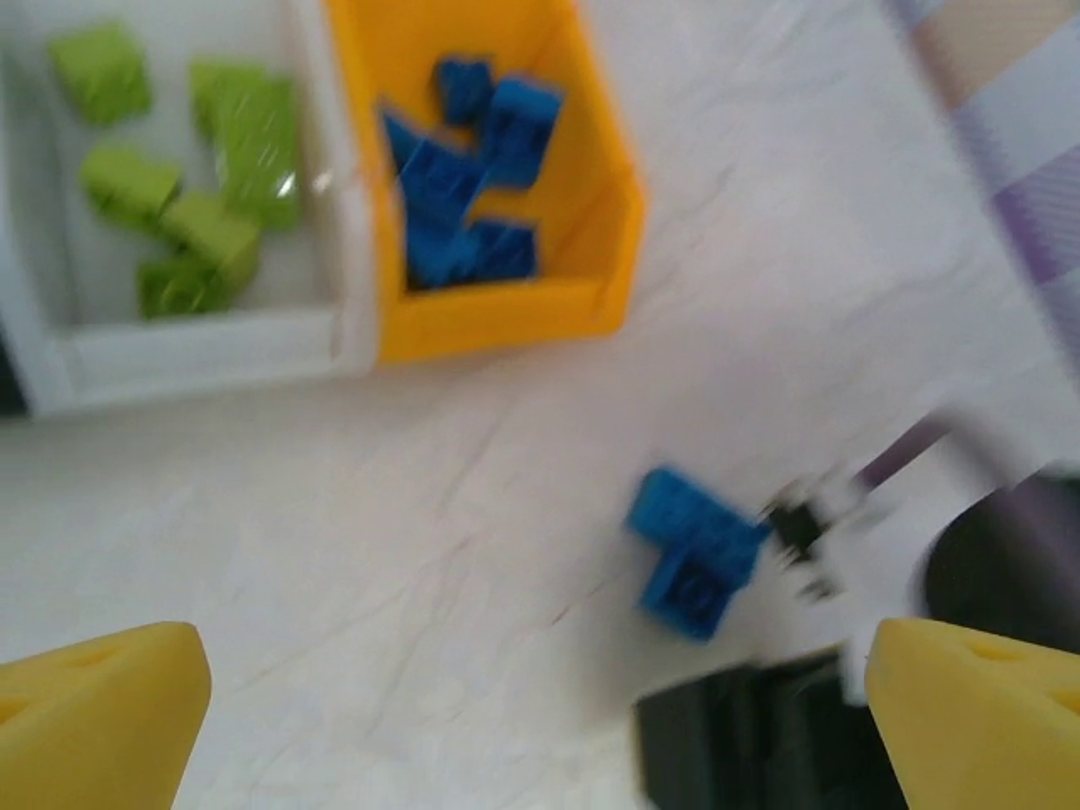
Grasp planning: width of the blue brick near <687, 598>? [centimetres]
3.7
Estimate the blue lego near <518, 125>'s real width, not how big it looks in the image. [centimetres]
3.4
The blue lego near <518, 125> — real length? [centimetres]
5.1
